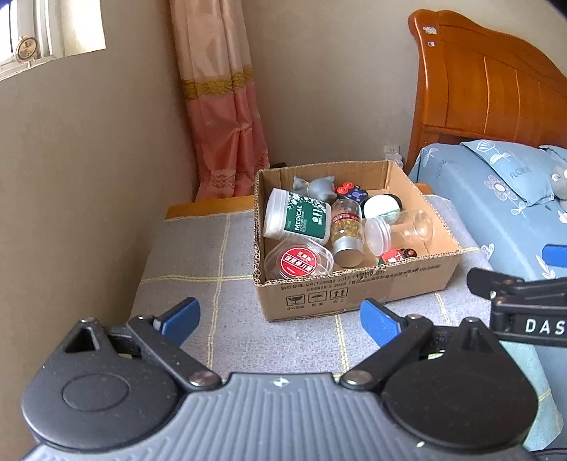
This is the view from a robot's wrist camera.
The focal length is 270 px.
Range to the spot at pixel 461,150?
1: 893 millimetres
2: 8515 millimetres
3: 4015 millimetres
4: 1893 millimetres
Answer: 1
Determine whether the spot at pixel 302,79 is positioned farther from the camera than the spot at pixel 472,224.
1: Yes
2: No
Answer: 1
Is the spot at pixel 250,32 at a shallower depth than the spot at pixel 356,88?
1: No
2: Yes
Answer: 2
